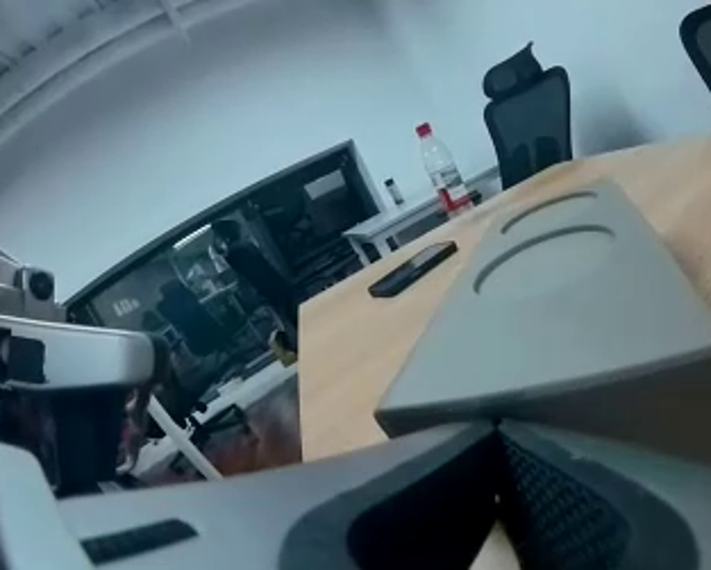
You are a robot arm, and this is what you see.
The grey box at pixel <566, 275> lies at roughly 0.4 ft from the camera.
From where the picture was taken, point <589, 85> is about 4.0 ft away.
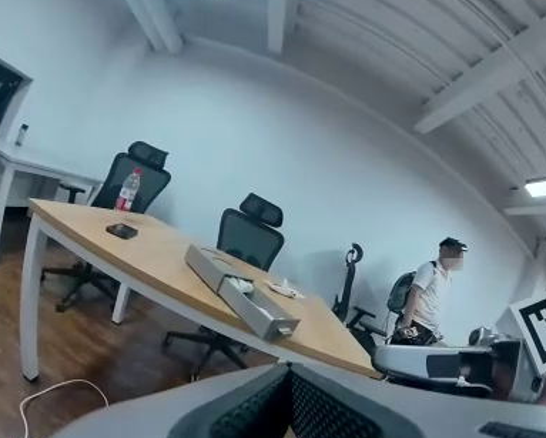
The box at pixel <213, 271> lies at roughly 1.9 ft from the camera.
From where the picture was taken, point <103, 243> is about 1.7 ft away.
